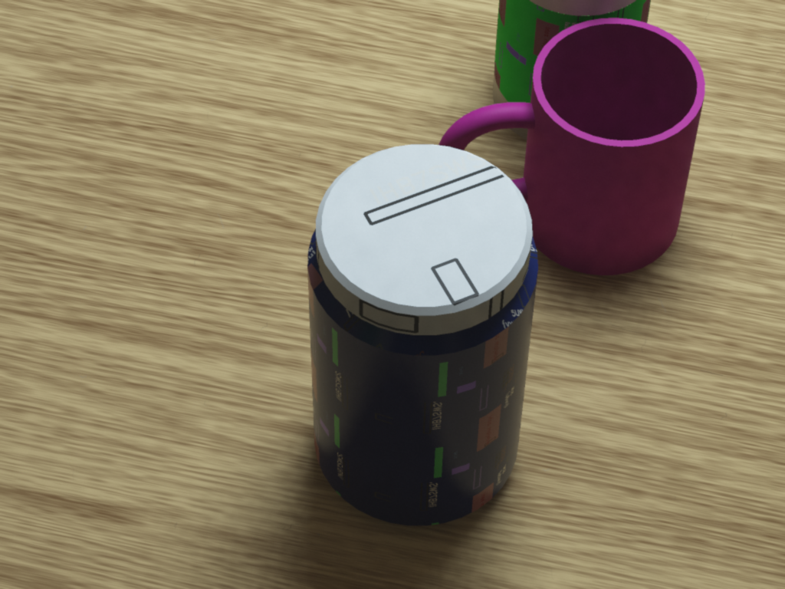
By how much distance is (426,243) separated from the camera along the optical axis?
0.666 metres

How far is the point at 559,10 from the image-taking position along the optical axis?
80.3 centimetres

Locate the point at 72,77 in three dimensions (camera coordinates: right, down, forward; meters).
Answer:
(-0.138, -0.094, 0.890)

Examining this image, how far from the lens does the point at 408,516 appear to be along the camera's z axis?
749 millimetres

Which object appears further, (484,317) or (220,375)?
(220,375)

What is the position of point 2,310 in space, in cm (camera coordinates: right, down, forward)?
(-15.5, 0.6, 81.7)

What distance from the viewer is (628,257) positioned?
822 millimetres

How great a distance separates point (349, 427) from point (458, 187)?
0.317 ft

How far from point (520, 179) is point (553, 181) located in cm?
3.2

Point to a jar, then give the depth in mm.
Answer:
(420,332), 660 mm

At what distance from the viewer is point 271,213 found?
0.847 meters

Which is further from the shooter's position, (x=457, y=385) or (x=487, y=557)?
(x=487, y=557)

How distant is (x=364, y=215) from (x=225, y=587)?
0.522 feet

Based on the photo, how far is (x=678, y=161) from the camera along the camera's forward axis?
0.787 meters

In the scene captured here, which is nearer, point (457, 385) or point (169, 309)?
point (457, 385)

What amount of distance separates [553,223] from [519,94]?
0.067m

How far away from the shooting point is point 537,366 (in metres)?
0.803

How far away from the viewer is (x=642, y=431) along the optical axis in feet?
2.580
